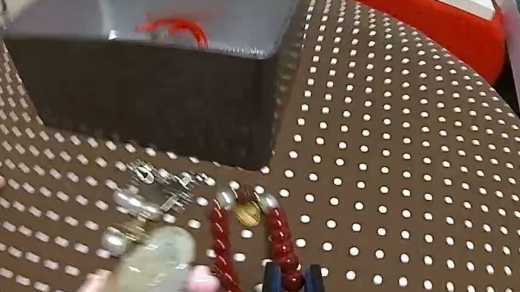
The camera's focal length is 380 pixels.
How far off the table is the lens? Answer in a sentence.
The camera is at 0.143 m.
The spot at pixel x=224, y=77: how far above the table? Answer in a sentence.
It's 0.047 m up.
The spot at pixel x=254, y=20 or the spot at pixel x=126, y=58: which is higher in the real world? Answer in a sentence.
It's the spot at pixel x=126, y=58.
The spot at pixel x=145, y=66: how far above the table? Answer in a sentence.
It's 0.048 m up.
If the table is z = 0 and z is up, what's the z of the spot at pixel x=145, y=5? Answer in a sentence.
Its height is 0.024 m.
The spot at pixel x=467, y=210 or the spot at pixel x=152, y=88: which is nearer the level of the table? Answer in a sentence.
The spot at pixel x=467, y=210 is lower.
